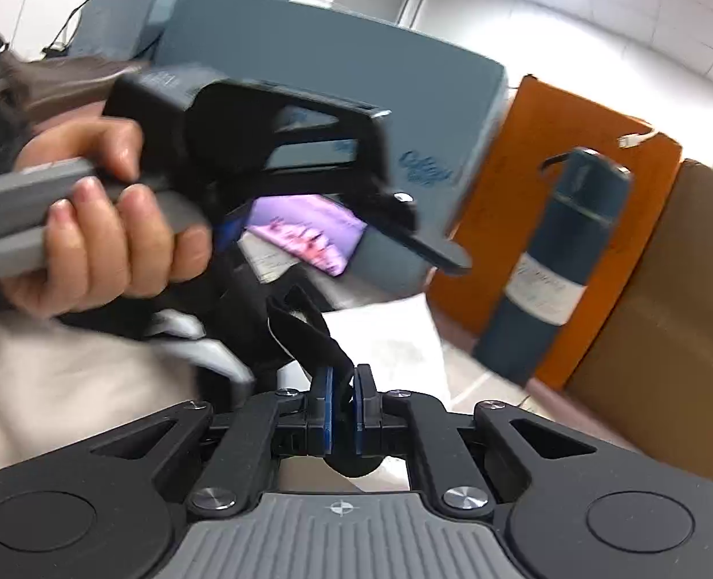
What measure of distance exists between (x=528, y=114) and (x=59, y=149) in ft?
1.39

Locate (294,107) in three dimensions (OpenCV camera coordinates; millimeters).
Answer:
(-25, -74, 161)

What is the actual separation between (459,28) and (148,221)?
4428 millimetres

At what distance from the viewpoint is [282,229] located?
46.3 centimetres

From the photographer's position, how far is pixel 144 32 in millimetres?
534

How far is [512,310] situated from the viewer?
1.181ft

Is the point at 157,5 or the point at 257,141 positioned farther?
the point at 157,5

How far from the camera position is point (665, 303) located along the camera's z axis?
0.34 m

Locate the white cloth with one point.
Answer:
(387,342)

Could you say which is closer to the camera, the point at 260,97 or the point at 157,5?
the point at 260,97

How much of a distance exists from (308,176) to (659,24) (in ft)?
12.35

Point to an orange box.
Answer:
[530, 168]

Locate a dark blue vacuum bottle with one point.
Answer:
(547, 280)

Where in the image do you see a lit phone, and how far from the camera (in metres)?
(302, 235), 0.459 metres

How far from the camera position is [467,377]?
0.36m

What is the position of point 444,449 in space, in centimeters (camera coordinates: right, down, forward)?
(1.6, 2.8, 7.1)

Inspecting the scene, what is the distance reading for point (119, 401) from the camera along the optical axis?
175 millimetres

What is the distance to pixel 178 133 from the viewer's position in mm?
168

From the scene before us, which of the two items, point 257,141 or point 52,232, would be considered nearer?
point 52,232

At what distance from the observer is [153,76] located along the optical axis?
6.89 inches

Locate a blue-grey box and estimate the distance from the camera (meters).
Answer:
(330, 79), 0.429 meters

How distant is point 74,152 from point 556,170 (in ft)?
1.35

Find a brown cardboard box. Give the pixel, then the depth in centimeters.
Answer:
(696, 337), 31.6 centimeters
